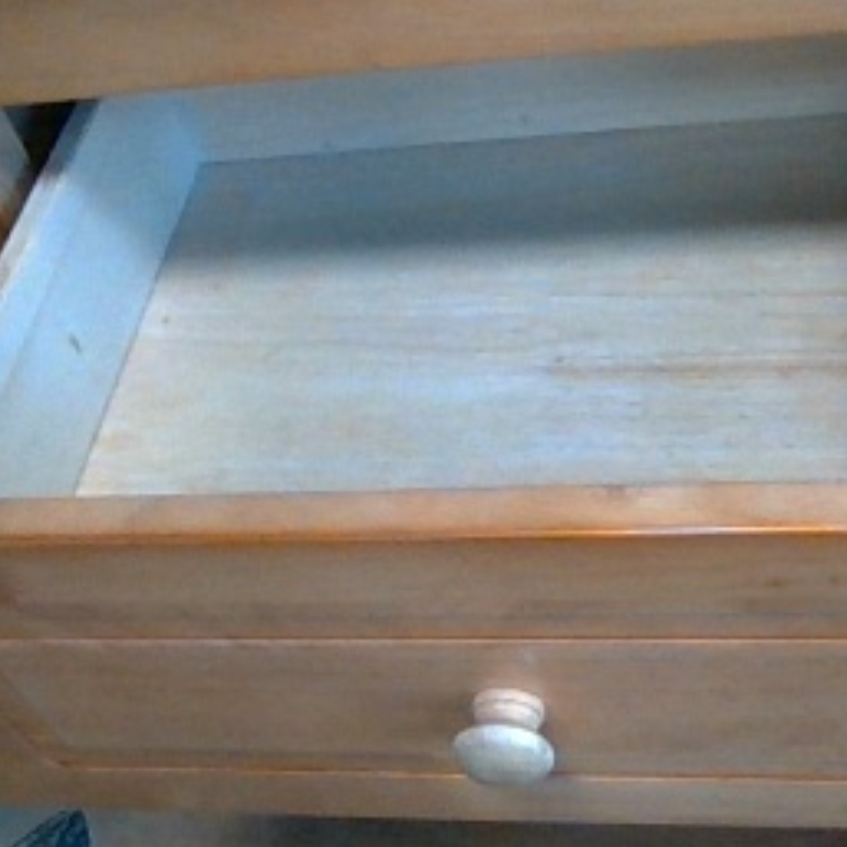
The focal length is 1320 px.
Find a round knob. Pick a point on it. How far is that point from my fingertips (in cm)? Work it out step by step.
Where the fingertips would meet: pixel (603, 845), depth: about 10.0 cm
Round knob: pixel (502, 749), depth: about 31.6 cm
Forward = object depth - fingertip depth = 31.6 - 10.0 = 21.6 cm
Right of the fingertips: about -0.7 cm
Down from the fingertips: about 2.5 cm
Distance = sqrt(forward^2 + right^2 + down^2) = sqrt(21.6^2 + (-0.7)^2 + 2.5^2) = 21.8 cm
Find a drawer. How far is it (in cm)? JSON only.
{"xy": [736, 410], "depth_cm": 42.2}
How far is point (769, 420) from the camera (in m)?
0.419
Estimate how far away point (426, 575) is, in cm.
28.6
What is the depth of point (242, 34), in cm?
37.0
